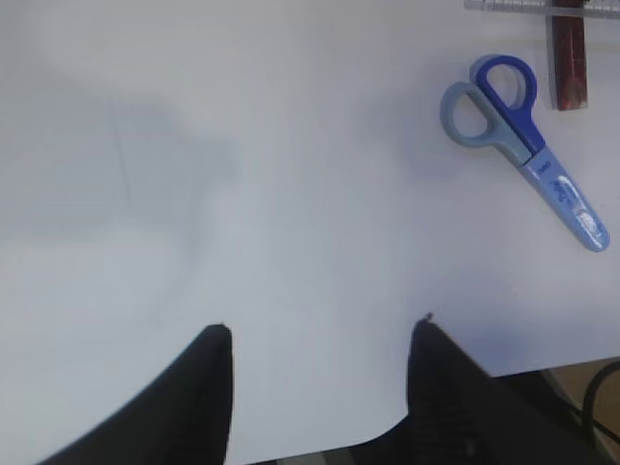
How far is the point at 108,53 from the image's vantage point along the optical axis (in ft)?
0.844

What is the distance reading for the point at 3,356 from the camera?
263mm

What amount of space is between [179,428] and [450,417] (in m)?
0.045

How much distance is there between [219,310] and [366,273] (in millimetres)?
80

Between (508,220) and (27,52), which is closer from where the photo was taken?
(27,52)

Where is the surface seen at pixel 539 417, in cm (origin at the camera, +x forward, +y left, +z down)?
(8.2, -3.5, 2.8)

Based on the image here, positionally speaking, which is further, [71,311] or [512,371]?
[512,371]

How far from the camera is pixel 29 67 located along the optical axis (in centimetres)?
25.3

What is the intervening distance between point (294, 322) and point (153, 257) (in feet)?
0.262

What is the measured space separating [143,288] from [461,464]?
0.697 ft

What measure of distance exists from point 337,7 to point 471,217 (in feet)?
0.433

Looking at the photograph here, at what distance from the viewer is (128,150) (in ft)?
0.861

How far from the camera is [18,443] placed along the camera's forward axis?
0.267m

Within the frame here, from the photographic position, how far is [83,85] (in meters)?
0.257

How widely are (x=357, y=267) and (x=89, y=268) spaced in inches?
5.33

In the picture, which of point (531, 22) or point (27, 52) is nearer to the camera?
point (27, 52)

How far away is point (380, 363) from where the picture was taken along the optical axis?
0.952ft

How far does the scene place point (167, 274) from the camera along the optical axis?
27.0 cm

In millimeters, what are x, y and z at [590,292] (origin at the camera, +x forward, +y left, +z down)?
(305, -159, 34)

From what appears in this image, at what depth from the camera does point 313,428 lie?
288mm

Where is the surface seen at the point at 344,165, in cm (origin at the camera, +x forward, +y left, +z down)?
(27.8, -1.8, -3.5)
